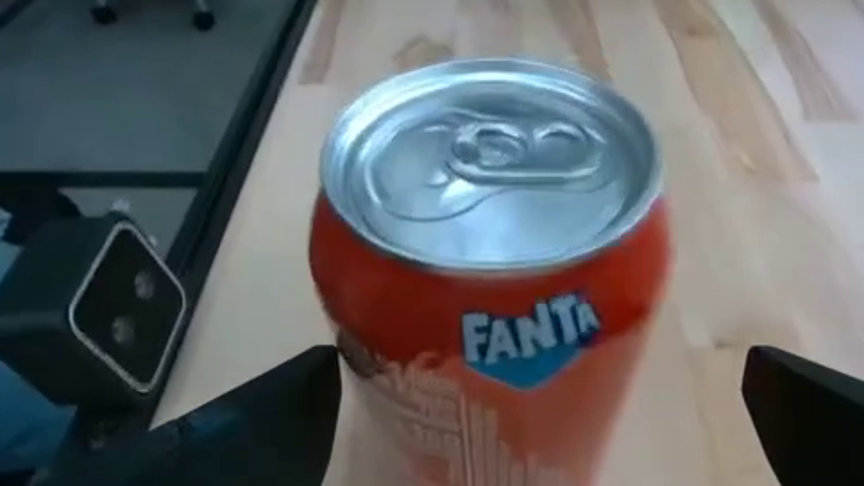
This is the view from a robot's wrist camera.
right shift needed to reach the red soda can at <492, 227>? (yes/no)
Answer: no
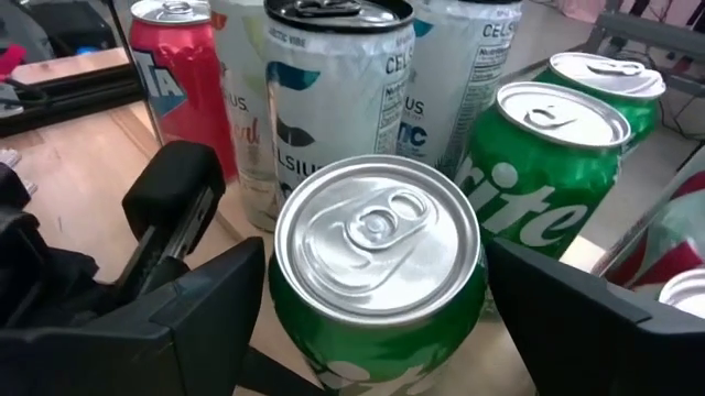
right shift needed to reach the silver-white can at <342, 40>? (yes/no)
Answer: no
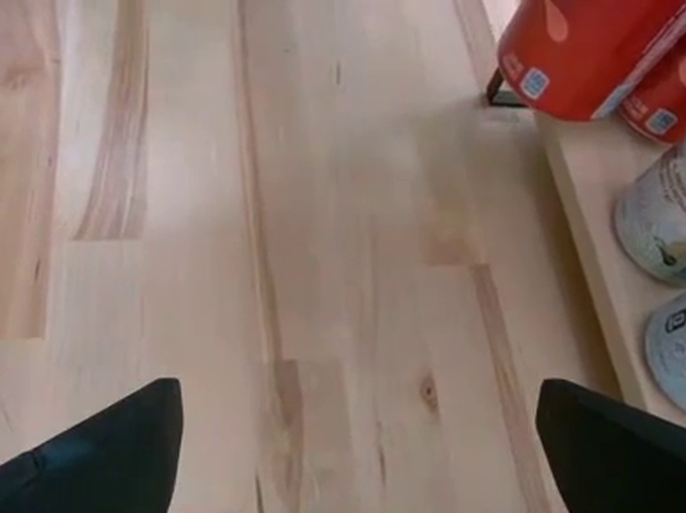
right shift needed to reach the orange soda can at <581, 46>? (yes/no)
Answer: yes
